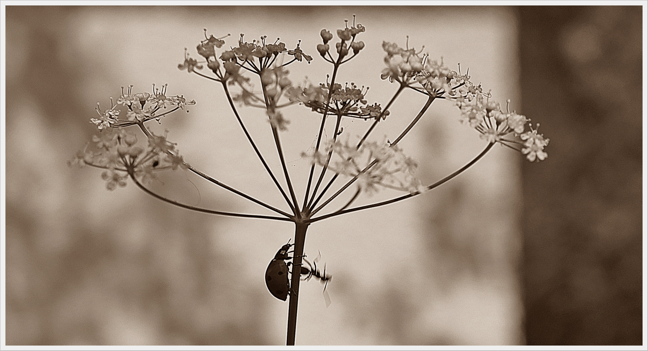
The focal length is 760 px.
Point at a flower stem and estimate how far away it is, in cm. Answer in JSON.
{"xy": [409, 194], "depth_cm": 10.7}
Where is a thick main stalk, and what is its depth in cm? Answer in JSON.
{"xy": [296, 279], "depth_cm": 11.1}
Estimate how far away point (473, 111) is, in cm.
10.5
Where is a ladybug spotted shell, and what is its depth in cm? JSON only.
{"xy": [277, 279], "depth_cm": 11.3}
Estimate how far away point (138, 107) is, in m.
0.112
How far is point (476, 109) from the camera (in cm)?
10.5
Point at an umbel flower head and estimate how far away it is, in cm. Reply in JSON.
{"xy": [380, 170], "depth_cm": 9.8}
